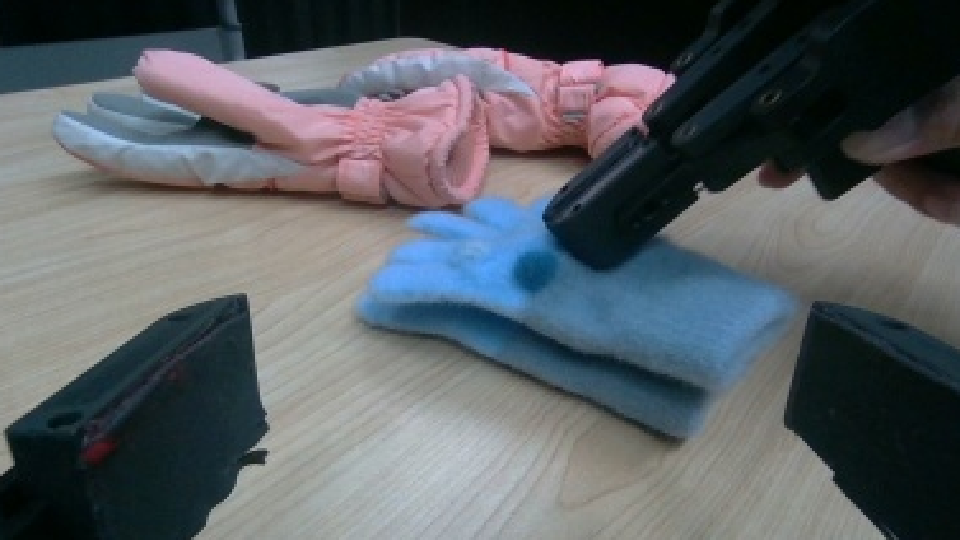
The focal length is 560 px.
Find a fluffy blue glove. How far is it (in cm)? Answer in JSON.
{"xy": [640, 334], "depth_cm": 16.1}
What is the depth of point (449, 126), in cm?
26.0
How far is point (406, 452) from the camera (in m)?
0.158
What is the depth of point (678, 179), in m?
0.154
